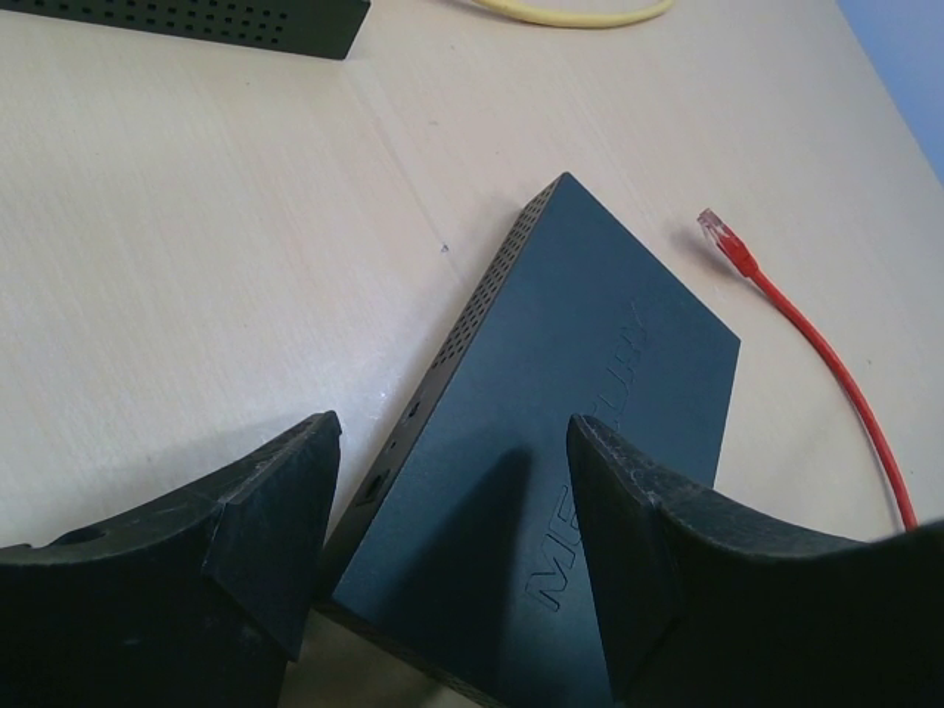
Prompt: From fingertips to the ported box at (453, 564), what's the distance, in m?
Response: It measures 0.035 metres.

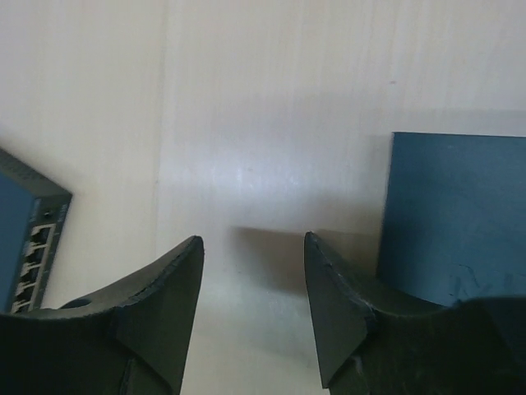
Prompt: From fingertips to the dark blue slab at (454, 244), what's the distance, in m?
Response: It measures 0.084 metres.

